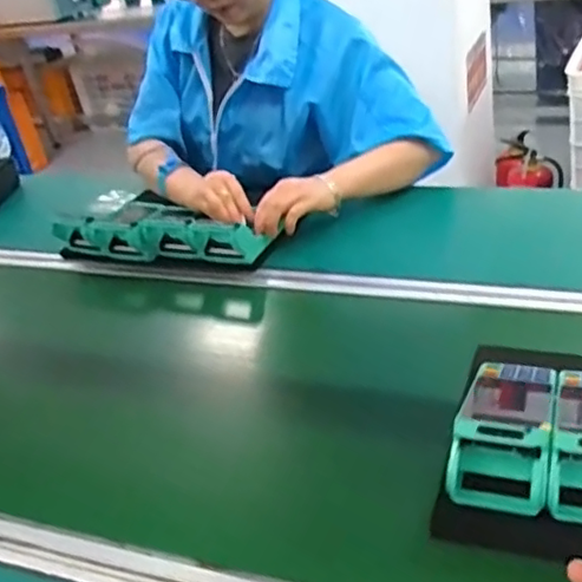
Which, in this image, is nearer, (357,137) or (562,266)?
(357,137)

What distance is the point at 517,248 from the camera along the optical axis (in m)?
1.288

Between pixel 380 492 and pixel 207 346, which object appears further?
pixel 207 346

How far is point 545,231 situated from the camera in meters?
1.308

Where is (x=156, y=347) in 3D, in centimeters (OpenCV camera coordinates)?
(-21.1, 9.0, 110.3)

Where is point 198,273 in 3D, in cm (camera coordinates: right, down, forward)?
(-13.0, -2.6, 98.6)

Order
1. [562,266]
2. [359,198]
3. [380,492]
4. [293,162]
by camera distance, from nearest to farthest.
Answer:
[380,492], [359,198], [293,162], [562,266]

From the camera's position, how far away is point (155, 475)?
114.6cm

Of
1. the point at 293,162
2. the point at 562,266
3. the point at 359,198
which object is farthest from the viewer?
the point at 562,266

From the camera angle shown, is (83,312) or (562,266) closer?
(83,312)

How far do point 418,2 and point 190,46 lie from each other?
0.630 m

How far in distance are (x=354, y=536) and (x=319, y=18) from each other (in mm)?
836

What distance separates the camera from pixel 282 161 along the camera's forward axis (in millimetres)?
1153

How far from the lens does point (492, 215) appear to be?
123.1 cm

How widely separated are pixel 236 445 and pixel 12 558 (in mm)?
606

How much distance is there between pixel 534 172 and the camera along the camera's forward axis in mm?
1898

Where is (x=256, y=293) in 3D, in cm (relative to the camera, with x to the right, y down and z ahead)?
(-4.5, 0.3, 92.9)

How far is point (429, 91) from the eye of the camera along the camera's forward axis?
165.0 cm

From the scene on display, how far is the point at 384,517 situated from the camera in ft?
2.277

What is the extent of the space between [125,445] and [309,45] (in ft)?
2.382

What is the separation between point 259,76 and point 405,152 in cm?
27.4

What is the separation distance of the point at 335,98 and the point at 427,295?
1.411 ft

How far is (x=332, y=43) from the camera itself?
110.7 centimetres
